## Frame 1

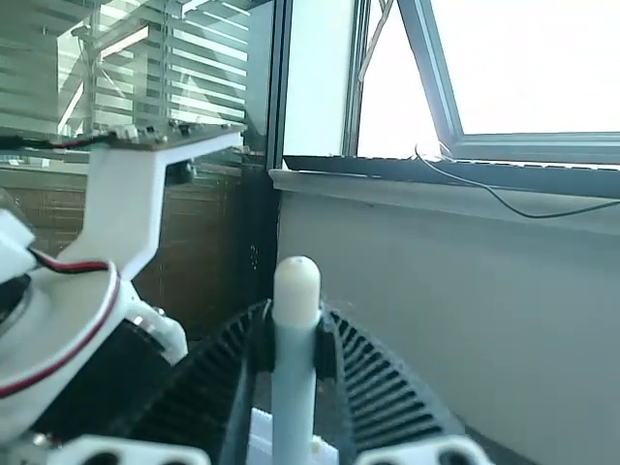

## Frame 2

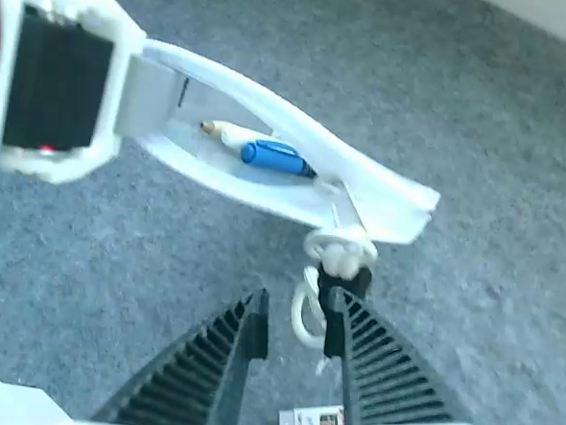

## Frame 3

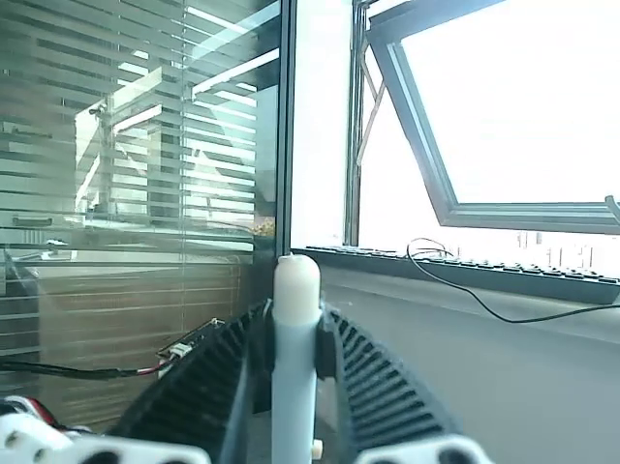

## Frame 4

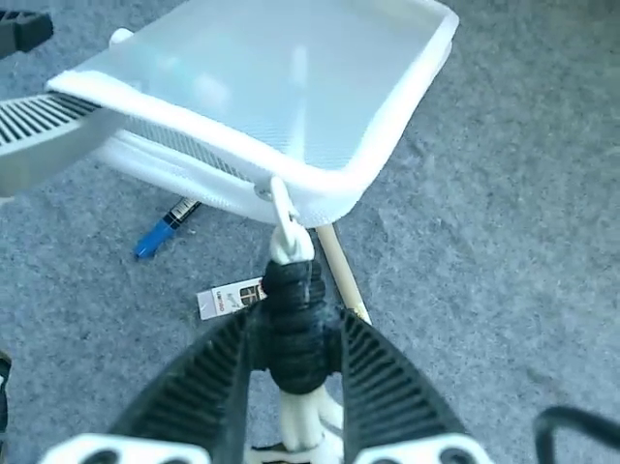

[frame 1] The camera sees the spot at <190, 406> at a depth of 8.7 cm.
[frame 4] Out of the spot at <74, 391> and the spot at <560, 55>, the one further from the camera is the spot at <560, 55>.
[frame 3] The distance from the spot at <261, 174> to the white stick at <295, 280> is 73.0 cm.
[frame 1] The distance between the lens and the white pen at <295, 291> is 12.0 cm.
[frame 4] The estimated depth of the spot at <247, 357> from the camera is 11.0 cm.
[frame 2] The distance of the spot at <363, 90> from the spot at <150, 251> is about 22.4 cm.
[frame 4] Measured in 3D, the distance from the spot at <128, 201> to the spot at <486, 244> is 22.5 cm.
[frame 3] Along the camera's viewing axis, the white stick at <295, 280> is 12.4 cm out.
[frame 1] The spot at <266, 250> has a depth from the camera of 78.2 cm.
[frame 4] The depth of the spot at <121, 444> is 7.3 cm.
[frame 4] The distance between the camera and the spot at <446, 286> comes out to 27.2 cm.
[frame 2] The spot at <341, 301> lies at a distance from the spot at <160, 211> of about 24.4 cm.
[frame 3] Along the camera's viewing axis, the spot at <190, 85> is 75.7 cm out.
